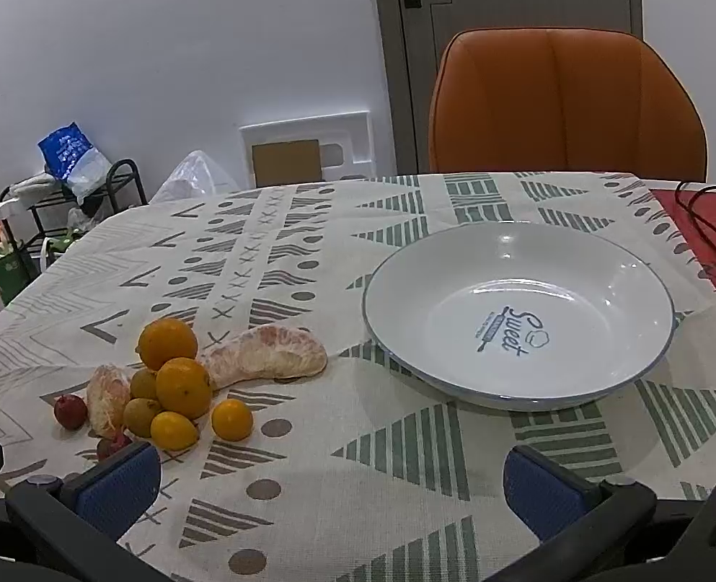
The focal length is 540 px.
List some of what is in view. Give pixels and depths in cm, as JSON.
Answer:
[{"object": "plate", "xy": [394, 275], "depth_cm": 38.6}]

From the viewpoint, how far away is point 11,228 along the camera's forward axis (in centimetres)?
197.6

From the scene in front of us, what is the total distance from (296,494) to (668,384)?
0.774 feet

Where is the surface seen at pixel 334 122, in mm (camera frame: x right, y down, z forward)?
(-77, -576, 1783)

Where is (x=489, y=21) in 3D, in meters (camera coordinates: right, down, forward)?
(0.435, -0.875, 1.558)

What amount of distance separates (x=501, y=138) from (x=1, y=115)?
211.2 centimetres

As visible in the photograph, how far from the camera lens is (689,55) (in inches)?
47.04

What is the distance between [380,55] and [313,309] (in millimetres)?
1497

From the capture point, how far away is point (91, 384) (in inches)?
13.77

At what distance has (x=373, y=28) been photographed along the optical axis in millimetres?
1623

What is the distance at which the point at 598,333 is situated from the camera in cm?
33.6

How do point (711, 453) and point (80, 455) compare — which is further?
point (80, 455)

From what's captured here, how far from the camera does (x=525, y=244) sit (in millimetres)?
408

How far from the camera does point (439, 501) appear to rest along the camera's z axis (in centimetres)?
25.4

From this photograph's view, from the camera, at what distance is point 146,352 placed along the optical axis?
0.356m

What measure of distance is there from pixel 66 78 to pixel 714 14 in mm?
2179

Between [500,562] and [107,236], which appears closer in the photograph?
[500,562]

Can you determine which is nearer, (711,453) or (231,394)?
(711,453)
